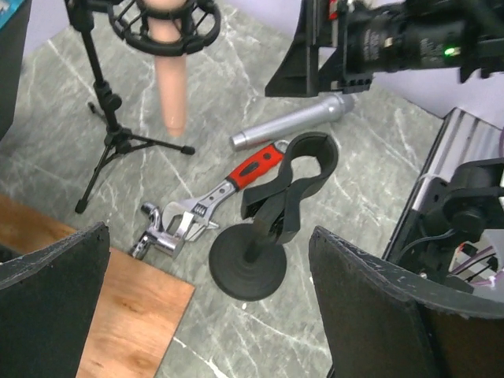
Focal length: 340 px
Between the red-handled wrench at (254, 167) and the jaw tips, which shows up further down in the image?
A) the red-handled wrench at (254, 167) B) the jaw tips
B
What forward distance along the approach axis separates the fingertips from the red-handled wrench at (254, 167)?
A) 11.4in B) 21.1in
A
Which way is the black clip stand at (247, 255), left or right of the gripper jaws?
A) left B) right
B
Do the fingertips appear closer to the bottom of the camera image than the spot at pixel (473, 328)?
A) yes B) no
B
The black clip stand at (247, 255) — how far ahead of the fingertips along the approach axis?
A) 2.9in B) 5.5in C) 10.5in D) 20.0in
B
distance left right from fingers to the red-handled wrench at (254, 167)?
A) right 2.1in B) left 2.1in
A
